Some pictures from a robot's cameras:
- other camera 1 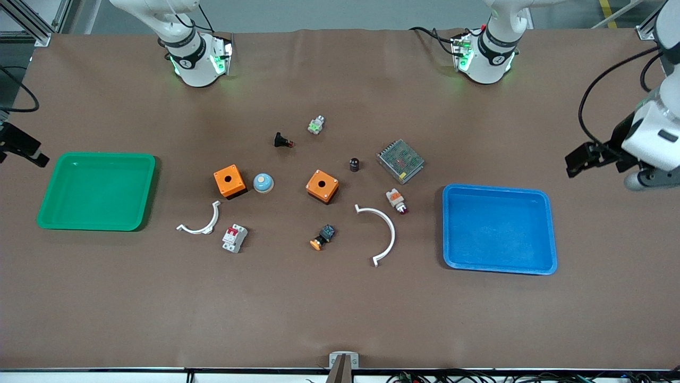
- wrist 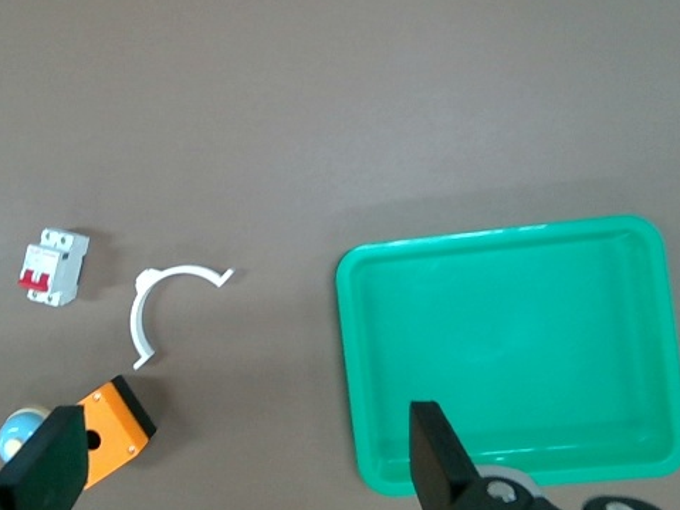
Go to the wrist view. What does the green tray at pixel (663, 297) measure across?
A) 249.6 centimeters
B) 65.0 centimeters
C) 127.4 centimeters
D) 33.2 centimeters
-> D
